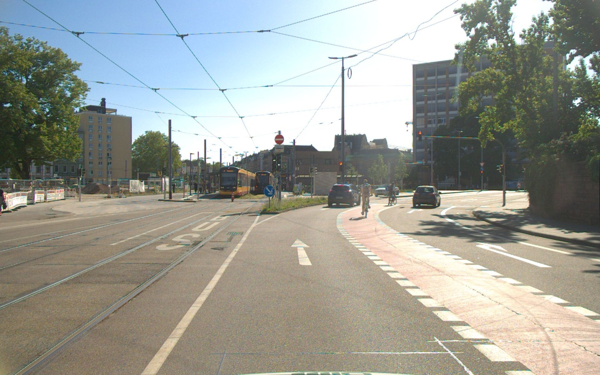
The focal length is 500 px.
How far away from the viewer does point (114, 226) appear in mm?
18843

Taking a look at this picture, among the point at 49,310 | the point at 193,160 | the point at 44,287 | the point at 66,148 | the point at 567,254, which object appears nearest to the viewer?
the point at 49,310

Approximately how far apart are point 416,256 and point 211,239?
19.8ft

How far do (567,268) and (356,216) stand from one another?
1607 centimetres

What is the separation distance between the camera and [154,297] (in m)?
6.82

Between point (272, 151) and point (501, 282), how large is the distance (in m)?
23.7

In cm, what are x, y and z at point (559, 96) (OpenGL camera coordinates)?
(1910, 633, -3790)

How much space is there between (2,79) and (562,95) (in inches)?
2369

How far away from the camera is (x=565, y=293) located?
7438mm

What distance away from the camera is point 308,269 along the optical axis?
30.4ft

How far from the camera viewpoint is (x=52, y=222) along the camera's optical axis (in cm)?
2219

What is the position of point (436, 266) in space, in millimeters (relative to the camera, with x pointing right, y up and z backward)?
(2542, -1504, -9743)

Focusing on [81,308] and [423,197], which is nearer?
[81,308]

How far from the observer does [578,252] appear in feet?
40.5

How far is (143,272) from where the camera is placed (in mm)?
8807

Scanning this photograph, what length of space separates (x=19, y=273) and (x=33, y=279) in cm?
70

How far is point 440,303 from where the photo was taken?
6777mm

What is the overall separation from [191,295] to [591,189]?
17895 millimetres

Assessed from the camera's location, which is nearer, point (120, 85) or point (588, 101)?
point (120, 85)

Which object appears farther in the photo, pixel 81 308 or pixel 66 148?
pixel 66 148

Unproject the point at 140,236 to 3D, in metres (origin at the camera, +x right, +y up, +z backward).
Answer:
(-4.87, -1.47, -14.94)

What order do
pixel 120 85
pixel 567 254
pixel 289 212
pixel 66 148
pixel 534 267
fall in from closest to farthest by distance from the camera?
pixel 534 267, pixel 567 254, pixel 120 85, pixel 289 212, pixel 66 148

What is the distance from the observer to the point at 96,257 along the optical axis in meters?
10.7
